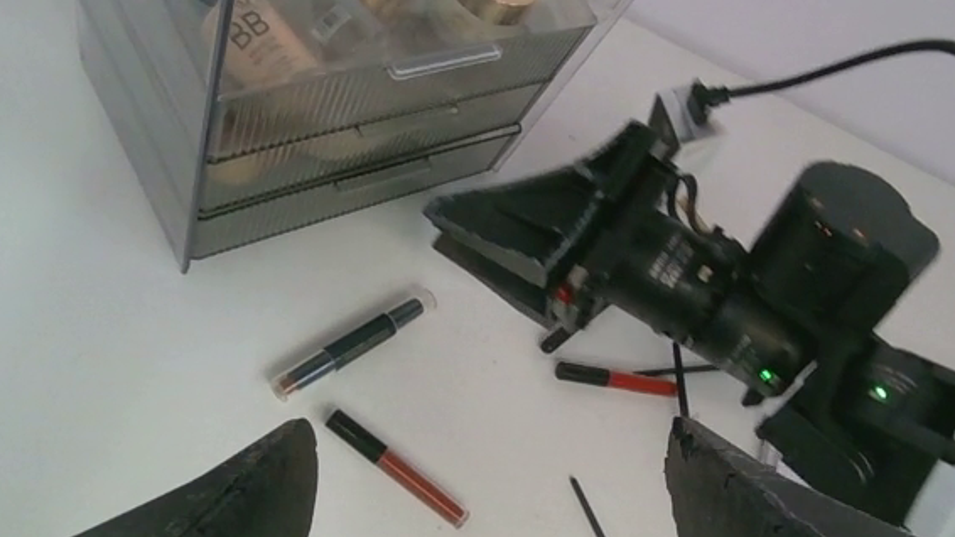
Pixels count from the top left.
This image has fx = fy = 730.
- How far do I shift left or right to line up with the red lip tube at pixel (353, 433)? In centimeters, please. Round it. Leave out the unit. Count right as positive.
= -8
- how far do the fingers have to go forward to get to the red lip tube at pixel (353, 433)
In centimeters, please. Round it. Leave out the unit.
= 16
- Is the box at pixel (328, 73) sitting left or right of the fingertips?
= left
- The box at pixel (328, 73): still ahead of the fingertips after they advance 58 cm in the direction they face? Yes or no?
= no
